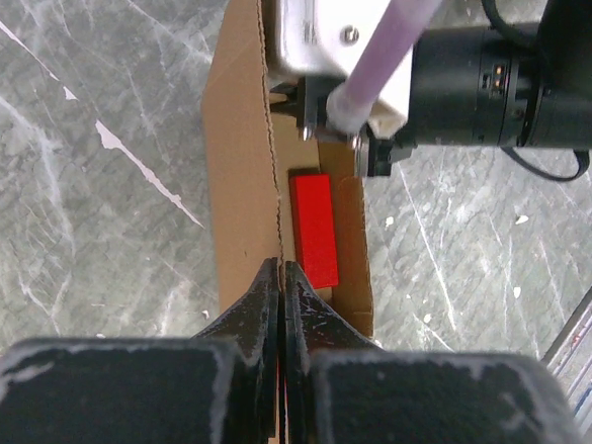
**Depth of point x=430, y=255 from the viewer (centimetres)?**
~35.6 cm.

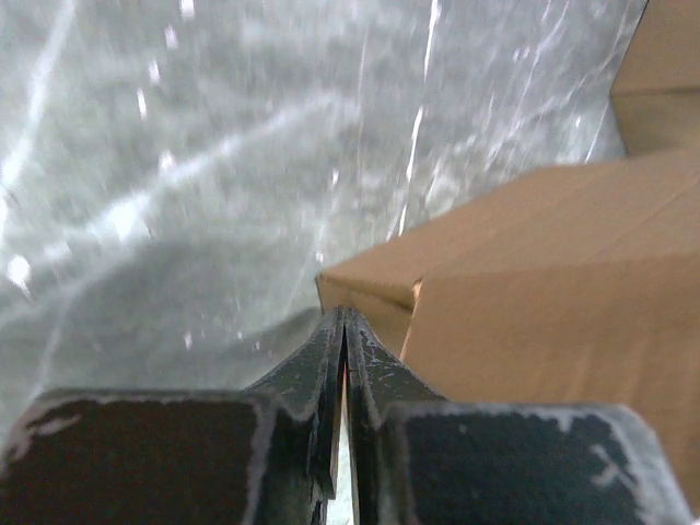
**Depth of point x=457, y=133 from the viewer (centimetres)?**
~20.4 cm.

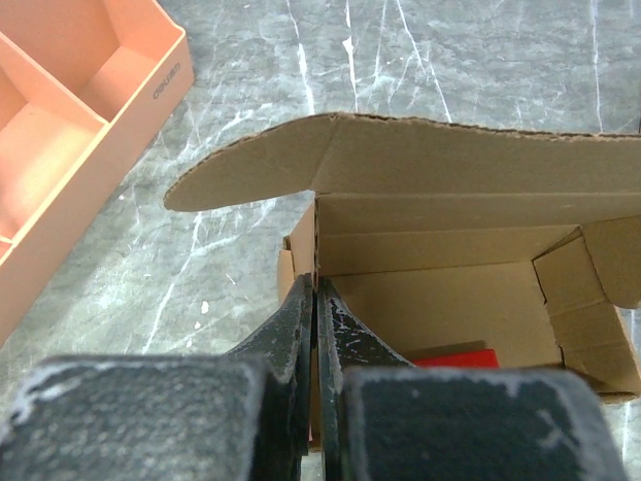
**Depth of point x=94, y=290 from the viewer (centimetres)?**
~23.1 cm.

